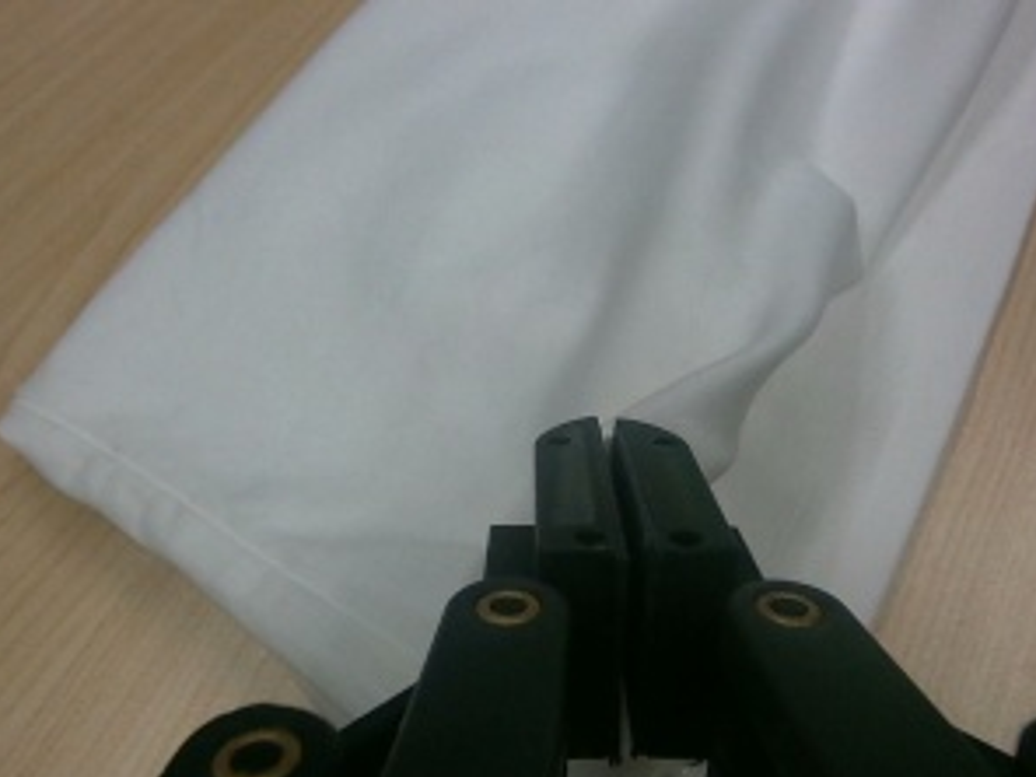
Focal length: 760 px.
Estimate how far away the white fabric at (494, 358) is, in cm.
16.6
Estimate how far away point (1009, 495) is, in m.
0.138
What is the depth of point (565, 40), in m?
0.200
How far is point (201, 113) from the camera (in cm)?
23.2
